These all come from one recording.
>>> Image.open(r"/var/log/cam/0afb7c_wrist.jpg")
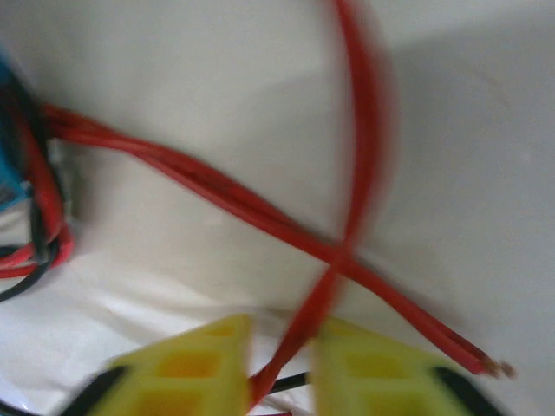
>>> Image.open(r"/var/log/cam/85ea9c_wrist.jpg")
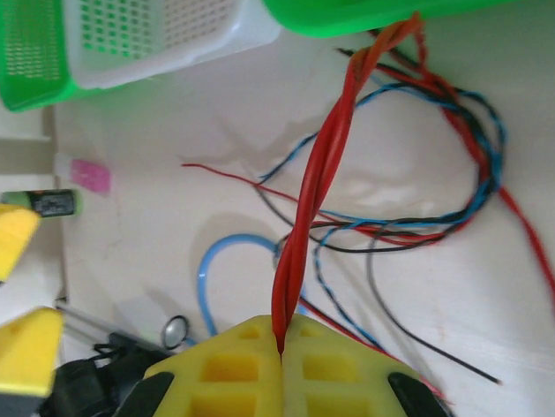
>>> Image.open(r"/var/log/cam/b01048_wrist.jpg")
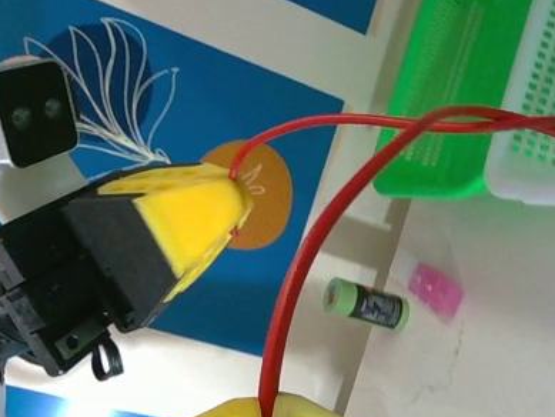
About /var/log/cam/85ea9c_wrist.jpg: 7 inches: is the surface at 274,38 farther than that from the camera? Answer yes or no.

Yes

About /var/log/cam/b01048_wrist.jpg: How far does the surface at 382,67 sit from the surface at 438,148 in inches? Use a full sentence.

Going straight from the surface at 438,148 to the surface at 382,67 covers 7.3 inches.

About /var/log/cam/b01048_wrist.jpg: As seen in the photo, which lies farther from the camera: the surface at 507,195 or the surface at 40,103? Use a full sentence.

Of the surface at 507,195 and the surface at 40,103, the one sitting further away is the surface at 507,195.

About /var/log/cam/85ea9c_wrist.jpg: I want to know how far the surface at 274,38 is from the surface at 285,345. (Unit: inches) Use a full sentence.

The Euclidean distance from the surface at 274,38 to the surface at 285,345 measures 13.1 inches.

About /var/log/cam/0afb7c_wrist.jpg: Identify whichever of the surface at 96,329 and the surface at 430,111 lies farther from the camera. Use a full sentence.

Measured from the camera, the farther of the surface at 96,329 and the surface at 430,111 is the surface at 96,329.

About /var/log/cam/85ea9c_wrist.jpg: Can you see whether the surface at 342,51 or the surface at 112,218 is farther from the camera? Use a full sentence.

Given the surface at 342,51 and the surface at 112,218, the farther one from the lens is the surface at 112,218.

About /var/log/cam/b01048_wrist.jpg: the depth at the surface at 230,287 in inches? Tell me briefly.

The depth of the surface at 230,287 is 32.6 inches.

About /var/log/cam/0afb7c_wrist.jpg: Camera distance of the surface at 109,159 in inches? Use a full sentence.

The distance between the lens and the surface at 109,159 is 3.0 inches.

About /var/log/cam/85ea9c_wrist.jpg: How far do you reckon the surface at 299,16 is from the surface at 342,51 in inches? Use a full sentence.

distance from the surface at 299,16 to the surface at 342,51 is roughly 3.8 inches

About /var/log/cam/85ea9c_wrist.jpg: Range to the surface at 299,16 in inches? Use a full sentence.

The distance between the lens and the surface at 299,16 is 9.0 inches.

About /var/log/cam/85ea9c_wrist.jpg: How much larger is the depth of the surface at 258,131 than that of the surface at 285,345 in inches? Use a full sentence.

The surface at 258,131 is farther from the camera than the surface at 285,345 by 11.9 inches.

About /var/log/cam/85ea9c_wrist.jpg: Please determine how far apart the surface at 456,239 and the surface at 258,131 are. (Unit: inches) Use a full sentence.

The distance from the surface at 456,239 to the surface at 258,131 is 8.7 inches.

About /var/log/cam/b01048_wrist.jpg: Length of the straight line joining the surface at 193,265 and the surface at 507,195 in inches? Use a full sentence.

The Euclidean distance from the surface at 193,265 to the surface at 507,195 measures 14.6 inches.

